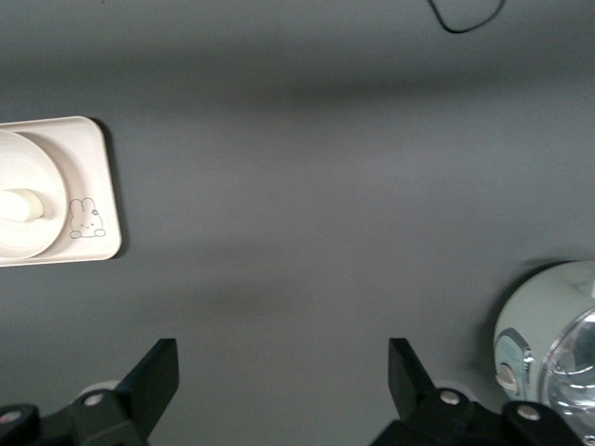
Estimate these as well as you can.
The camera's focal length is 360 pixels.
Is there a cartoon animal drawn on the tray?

Yes, a small cartoon animal is drawn near its corner.

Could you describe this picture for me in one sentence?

Two black gripper fingers reach in over a plain grey surface, with a pale tray holding a round white item on the left and a light-coloured appliance with a clear part on the right.

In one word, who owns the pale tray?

Unknown

In this photo, does the tray at [93, 181] lie less than 10 inches from the point the shot was taken from?

nope

